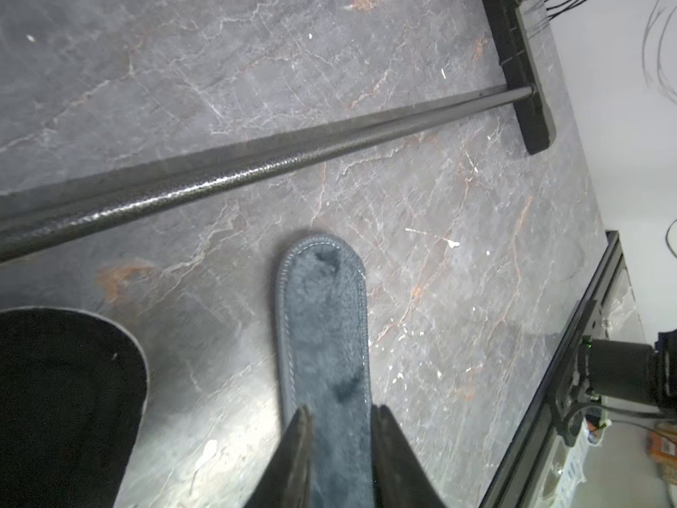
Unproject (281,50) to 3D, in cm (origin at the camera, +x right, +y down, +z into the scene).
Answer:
(-3.4, -11.5, 17.3)

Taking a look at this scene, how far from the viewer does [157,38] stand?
13.6 cm

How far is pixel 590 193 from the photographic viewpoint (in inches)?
18.54

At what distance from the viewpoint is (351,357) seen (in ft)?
0.574

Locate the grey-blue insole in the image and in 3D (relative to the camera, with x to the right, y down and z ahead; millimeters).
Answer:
(325, 334), at (-8, 45, 168)

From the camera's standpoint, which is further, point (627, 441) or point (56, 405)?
point (627, 441)

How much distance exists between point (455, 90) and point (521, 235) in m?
0.165

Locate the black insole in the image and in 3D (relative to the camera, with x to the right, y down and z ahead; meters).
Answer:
[34, 395], at (-0.107, 0.047, 0.100)

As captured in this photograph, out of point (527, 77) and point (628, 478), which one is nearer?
point (527, 77)

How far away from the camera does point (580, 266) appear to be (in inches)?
16.13

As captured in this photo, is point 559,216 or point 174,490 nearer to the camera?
point 174,490

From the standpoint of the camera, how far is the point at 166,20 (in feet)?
0.457

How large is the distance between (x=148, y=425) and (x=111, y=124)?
0.397 ft

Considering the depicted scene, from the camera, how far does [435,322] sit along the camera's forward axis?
22.3 cm

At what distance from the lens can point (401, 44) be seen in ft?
0.779

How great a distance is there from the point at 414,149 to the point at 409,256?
8.4 cm

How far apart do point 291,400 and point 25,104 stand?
0.164 meters

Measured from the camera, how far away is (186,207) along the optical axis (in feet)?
0.446

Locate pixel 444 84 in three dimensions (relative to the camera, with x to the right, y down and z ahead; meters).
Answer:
(0.100, -0.149, 0.267)
